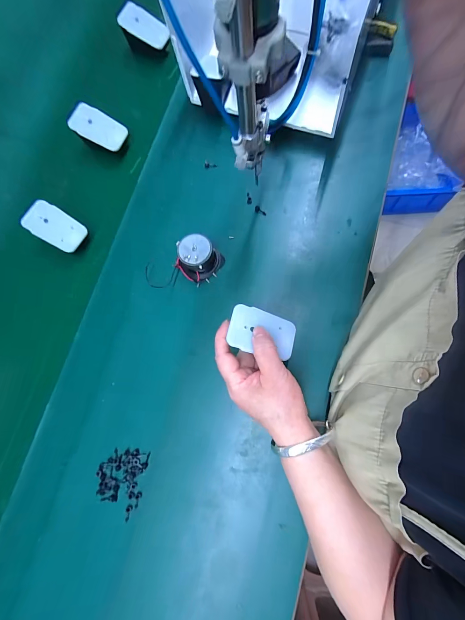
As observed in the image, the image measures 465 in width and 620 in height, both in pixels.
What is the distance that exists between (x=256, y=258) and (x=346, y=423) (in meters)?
0.24

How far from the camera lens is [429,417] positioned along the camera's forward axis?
181 millimetres

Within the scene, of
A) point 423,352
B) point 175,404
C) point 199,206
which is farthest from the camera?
point 199,206

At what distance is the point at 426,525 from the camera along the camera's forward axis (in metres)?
0.16

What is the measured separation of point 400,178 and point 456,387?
1137 millimetres

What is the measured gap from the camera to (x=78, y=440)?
346 mm

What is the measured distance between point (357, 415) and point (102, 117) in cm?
52.1

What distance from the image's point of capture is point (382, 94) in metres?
0.44

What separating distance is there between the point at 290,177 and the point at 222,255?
155 millimetres

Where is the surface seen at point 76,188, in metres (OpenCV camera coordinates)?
(-0.228, -0.179, 0.468)

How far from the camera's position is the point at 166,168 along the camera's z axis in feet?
1.44

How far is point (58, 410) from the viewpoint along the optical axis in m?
0.36

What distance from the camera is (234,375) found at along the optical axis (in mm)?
263

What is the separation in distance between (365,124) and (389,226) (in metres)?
0.83

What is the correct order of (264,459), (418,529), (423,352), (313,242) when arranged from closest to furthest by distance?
(418,529)
(423,352)
(264,459)
(313,242)

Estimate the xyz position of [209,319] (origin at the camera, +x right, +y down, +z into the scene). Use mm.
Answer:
(-26, 16, 371)

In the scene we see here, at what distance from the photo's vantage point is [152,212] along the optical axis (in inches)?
16.80

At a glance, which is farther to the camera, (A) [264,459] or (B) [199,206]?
(B) [199,206]

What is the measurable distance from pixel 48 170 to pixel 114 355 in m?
0.32

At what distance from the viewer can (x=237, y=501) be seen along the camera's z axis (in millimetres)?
300

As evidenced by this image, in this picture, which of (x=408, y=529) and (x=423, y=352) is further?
(x=423, y=352)

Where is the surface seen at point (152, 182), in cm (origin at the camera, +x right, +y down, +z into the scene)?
(-10.9, -18.0, 43.4)

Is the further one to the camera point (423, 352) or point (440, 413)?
point (423, 352)
